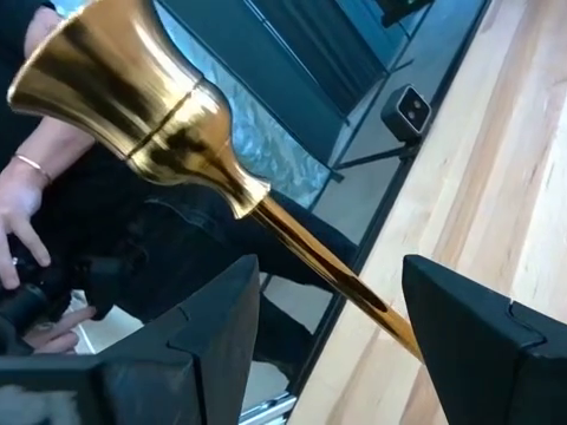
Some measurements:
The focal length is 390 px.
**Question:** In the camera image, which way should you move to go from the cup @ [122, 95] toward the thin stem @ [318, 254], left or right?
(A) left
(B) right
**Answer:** B

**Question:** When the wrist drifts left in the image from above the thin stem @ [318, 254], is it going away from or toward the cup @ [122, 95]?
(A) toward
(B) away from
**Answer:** A

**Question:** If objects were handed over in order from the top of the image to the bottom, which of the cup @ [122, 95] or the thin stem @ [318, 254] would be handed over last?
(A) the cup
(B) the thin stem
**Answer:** B

